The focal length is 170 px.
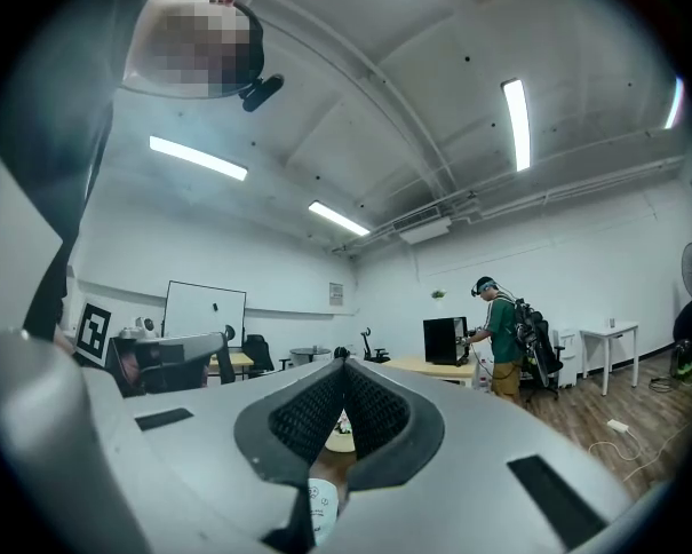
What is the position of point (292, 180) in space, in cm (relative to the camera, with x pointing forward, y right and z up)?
(262.4, -90.5, 163.4)

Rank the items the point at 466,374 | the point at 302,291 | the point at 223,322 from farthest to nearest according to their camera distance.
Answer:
the point at 302,291 > the point at 223,322 > the point at 466,374

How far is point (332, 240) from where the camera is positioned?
13.508 feet

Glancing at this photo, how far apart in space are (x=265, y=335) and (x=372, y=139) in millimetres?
3685

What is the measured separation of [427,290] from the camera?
11.033 ft

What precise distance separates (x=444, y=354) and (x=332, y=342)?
287.5 cm

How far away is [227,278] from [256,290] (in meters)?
0.579

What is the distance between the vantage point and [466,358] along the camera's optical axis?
5.168 feet

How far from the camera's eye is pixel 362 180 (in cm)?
274.2

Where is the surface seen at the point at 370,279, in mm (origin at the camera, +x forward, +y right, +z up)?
(4511, 633, -75)

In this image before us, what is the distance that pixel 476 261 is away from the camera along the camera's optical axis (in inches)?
107.51

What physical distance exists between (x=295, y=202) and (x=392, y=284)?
278.4 centimetres

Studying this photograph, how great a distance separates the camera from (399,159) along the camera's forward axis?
2316mm

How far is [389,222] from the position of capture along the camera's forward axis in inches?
121.38

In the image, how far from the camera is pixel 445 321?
5.344ft

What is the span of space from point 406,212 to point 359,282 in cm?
219.2

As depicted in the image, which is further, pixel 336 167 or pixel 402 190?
pixel 402 190

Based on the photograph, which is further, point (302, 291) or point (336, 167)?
point (302, 291)

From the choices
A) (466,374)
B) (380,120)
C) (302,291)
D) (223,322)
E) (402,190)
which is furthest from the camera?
(302,291)

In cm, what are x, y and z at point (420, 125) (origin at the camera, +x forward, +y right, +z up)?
(165.0, 93.3, 190.1)

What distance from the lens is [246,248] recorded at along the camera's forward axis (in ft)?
9.897

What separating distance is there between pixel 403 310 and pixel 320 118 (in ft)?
12.179

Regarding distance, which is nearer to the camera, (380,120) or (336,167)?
(380,120)
